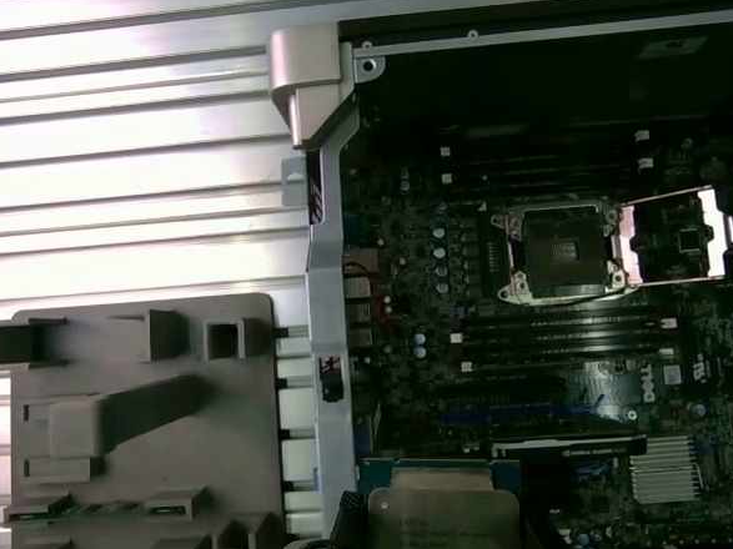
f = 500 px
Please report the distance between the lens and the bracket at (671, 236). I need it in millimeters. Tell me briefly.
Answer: The depth is 352 millimetres.
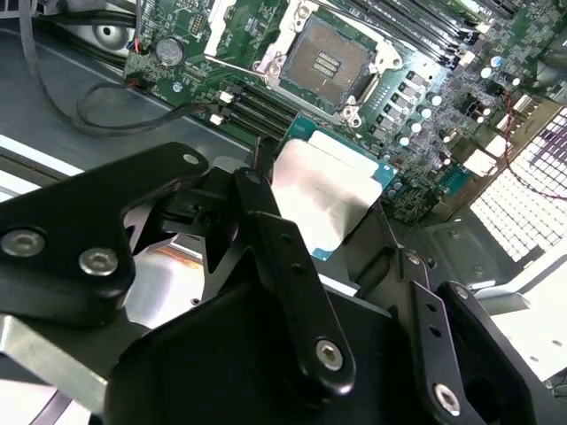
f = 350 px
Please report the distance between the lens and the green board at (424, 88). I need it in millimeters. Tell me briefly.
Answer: The depth is 283 millimetres.
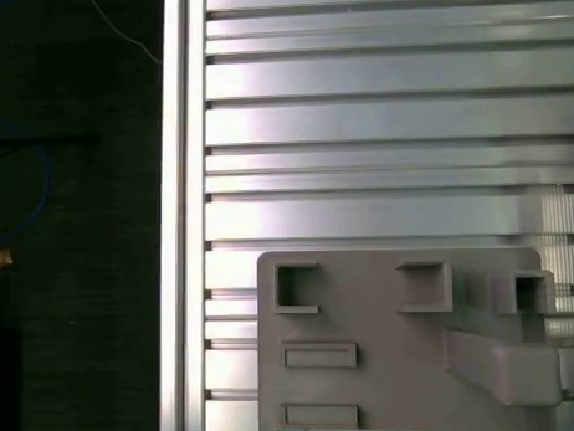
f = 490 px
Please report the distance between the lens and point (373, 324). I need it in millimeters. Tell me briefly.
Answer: The depth is 381 millimetres.
